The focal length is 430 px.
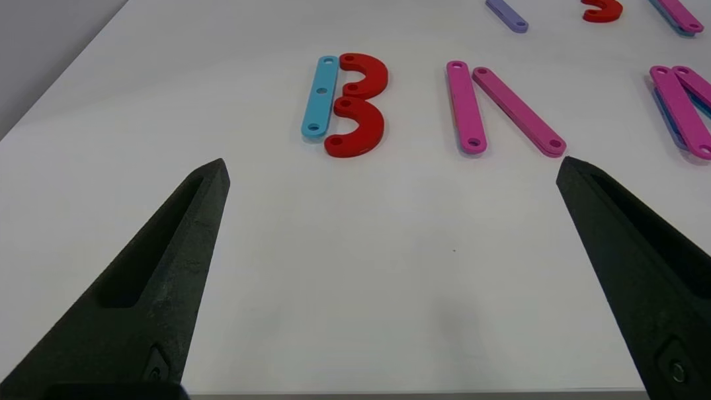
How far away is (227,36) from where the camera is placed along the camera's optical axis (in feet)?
1.52

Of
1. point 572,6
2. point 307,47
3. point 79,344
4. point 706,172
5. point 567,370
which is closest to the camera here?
point 79,344

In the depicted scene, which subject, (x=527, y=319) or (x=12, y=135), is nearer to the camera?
(x=527, y=319)

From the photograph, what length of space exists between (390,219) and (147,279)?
212mm

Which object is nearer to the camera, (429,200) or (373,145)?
(429,200)

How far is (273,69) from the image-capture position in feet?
1.36

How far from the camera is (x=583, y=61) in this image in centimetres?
40.4

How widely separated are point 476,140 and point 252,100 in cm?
19.8

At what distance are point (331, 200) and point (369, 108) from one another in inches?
3.97

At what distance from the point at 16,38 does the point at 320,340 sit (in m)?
0.39

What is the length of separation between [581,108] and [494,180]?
0.12 m

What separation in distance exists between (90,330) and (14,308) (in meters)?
0.24

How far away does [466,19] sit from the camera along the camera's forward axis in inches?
18.46

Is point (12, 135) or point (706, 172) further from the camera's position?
point (12, 135)

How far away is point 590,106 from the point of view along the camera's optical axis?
357mm

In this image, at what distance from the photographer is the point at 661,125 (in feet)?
1.11

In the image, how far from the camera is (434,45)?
17.05 inches

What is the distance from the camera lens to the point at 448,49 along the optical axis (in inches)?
16.78

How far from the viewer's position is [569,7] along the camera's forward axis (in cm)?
48.0

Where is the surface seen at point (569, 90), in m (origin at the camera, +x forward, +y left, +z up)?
(0.374, -0.192, 0.098)

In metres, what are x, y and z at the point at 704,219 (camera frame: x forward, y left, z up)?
(0.276, -0.232, -0.013)

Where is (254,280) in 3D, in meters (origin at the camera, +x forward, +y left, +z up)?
(0.258, 0.060, -0.048)

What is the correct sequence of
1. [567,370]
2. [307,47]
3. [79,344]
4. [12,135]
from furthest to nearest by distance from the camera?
[307,47] → [12,135] → [567,370] → [79,344]
